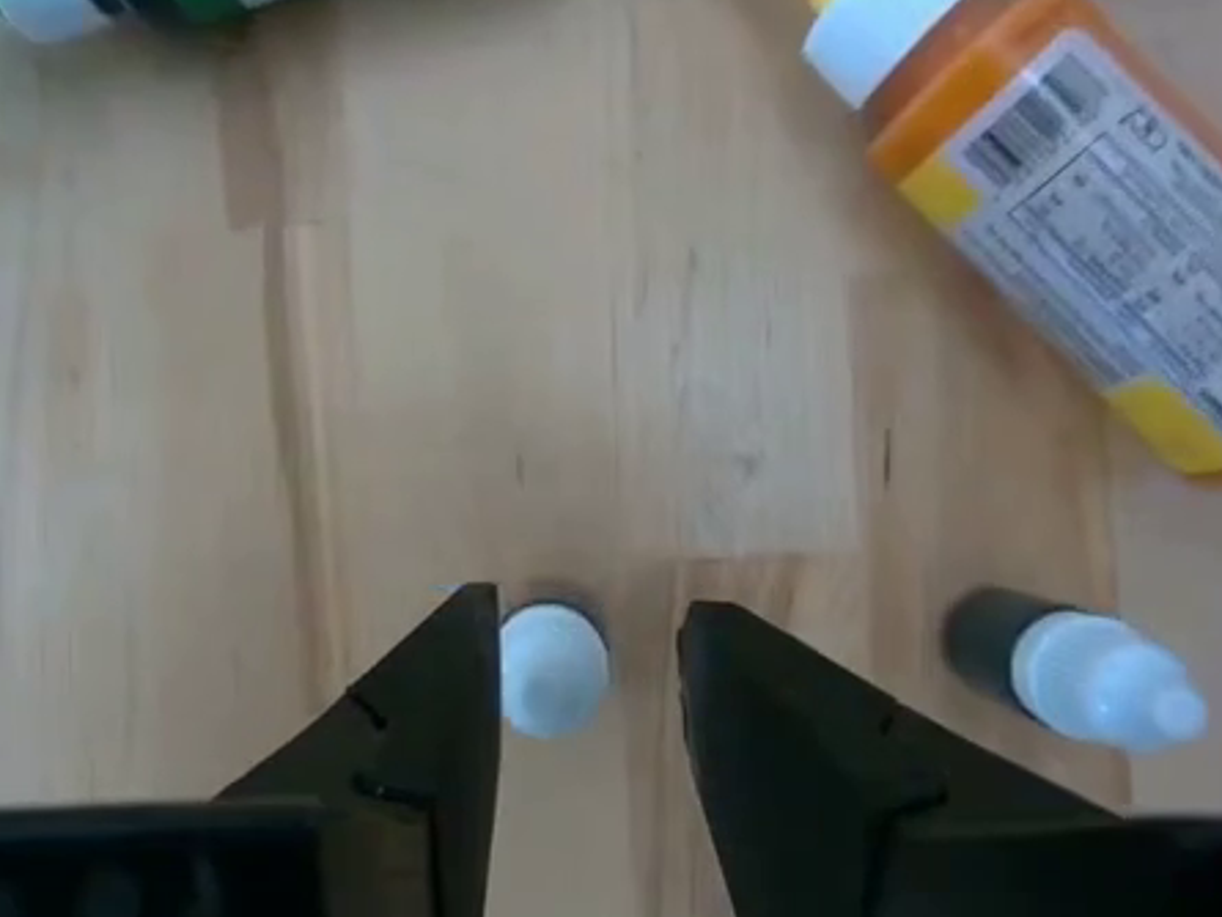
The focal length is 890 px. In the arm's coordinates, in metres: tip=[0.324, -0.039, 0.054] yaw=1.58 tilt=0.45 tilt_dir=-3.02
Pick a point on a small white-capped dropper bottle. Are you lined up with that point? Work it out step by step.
Small white-capped dropper bottle: pixel (550, 665)
Going straight down, the gripper lands at: (591, 605)
Offset right in the image ≈ -0.006 m
Offset up in the image ≈ -0.008 m
Image right, in the arm's axes = (cos(yaw), sin(yaw)) = (cos(1.58), sin(1.58)) = (-0.009, 1.000)
Image up, in the arm's axes = (-sin(yaw), cos(yaw)) = (-1.000, -0.009)
Move = offset right × image right + offset up × image up = -0.006 × (-0.009, 1.000) + (-0.008) × (-1.000, -0.009) = (0.008, -0.006) m
Target = tip + move = (0.324, -0.039) + (0.008, -0.006) = (0.332, -0.045) m
Length of the move = √(0.008² + (-0.006)²) = 0.010 m
Lined up (within 0.02 m)? 0.010 < 0.02, so yes
